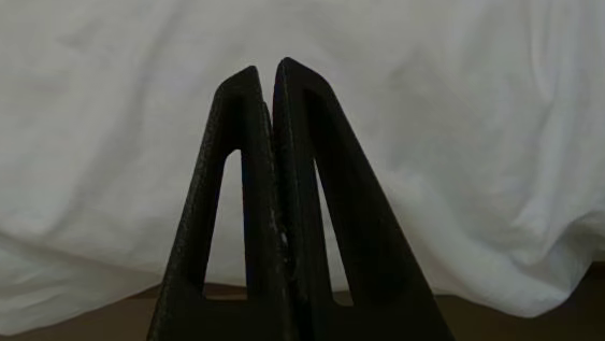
Q: Pixel x=395, y=13 is how far from the camera? Tell me briefly.
A: From where the picture was taken, pixel x=395, y=13 is about 41.2 centimetres away.
Q: How far away from the viewer does pixel x=535, y=233 sit? Tell me briefly.
A: The camera sees pixel x=535, y=233 at a depth of 44.4 centimetres.
Q: dist pixel x=535, y=233 to pixel x=587, y=107? Tell me briefly.
A: The distance from pixel x=535, y=233 to pixel x=587, y=107 is 8.1 centimetres.
Q: In this picture, how far from the camera is pixel x=435, y=103? Tell me briefly.
A: The distance between the lens and pixel x=435, y=103 is 42.0 centimetres.
Q: From the camera's point of view, is pixel x=442, y=107 more than 20 centimetres away? Yes or no?
A: yes
